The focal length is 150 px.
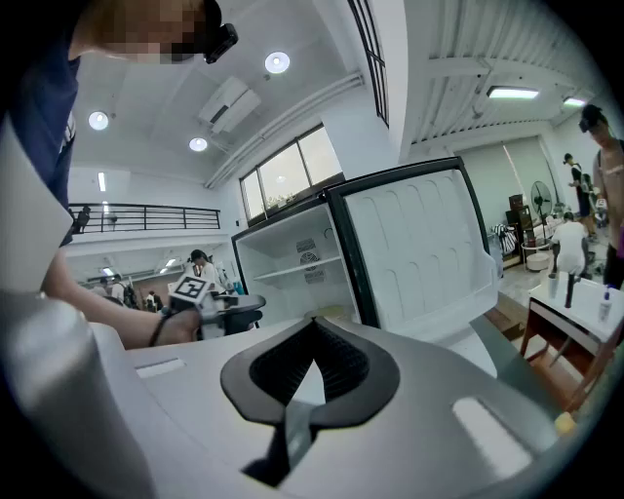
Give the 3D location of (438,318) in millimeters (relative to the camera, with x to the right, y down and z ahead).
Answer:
(310, 175, 281)

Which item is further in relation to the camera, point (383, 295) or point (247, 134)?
point (247, 134)

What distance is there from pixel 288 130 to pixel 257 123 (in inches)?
39.88

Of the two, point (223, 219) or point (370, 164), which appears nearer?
point (370, 164)

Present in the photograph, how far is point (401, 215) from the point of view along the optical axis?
311mm

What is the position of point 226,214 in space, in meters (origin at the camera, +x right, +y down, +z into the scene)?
(-3.298, -1.252, 5.063)

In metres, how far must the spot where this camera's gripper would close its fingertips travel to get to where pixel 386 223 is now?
0.295

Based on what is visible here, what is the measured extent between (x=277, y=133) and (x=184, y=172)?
11.342ft

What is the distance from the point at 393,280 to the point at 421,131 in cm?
305.2

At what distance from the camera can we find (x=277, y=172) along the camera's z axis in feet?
14.020

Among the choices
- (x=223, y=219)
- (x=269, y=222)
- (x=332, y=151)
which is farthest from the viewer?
(x=223, y=219)

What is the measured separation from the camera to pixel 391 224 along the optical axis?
31.5cm

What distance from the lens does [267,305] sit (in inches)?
22.44

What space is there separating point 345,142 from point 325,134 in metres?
0.933

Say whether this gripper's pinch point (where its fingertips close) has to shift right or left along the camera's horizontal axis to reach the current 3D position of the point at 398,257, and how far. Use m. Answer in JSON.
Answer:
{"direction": "right", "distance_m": 0.202}

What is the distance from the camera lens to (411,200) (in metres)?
0.304

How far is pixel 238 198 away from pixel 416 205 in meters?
5.654

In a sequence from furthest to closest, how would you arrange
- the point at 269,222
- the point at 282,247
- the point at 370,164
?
the point at 370,164 > the point at 282,247 > the point at 269,222

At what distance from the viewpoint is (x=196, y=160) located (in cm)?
408.0

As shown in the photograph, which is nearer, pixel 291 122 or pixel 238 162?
pixel 291 122

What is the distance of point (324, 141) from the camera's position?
343.2 centimetres

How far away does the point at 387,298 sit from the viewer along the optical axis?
31.6 centimetres

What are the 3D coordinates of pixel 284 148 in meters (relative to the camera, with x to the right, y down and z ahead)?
(-0.923, -3.126, 4.086)

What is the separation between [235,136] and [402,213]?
18.509 ft

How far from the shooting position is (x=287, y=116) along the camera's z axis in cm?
312.3

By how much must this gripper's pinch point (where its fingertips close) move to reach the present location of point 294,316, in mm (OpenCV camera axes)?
(-83, 278, 564)

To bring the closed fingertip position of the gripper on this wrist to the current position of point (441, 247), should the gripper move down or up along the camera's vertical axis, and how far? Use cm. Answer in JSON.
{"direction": "up", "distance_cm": 5.5}
